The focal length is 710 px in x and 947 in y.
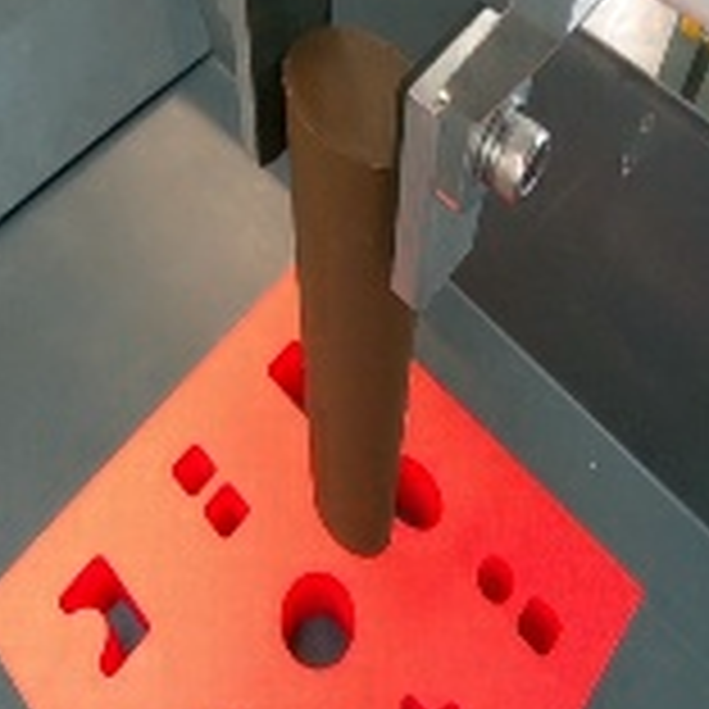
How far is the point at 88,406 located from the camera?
1.419ft

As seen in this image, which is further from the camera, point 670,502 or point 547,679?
point 670,502

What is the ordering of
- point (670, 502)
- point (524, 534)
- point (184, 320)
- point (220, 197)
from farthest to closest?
point (220, 197) > point (184, 320) > point (670, 502) > point (524, 534)

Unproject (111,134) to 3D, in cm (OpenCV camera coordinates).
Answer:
(-18.7, -12.7, 53.3)

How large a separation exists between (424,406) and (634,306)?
0.122 m

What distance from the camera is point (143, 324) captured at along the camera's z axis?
18.09 inches

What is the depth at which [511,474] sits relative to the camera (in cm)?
37.4

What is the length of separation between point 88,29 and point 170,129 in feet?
0.267

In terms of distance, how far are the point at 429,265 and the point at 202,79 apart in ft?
1.562

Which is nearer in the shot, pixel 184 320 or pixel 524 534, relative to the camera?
pixel 524 534

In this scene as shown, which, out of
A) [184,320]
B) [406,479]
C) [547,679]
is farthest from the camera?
[184,320]

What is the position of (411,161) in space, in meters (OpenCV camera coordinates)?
(0.009, -0.024, 0.120)

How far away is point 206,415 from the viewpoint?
377 millimetres

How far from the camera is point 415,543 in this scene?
355mm

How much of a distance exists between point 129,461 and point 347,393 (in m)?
0.216

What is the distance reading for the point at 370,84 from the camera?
14.0 cm

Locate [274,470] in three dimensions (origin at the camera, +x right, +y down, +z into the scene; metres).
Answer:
(-0.041, 0.045, 0.366)

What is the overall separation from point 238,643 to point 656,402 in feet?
0.831

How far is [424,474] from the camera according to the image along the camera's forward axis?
376 mm

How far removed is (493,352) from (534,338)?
2.6cm

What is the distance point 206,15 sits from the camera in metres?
0.563

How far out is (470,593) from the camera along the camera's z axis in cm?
34.6
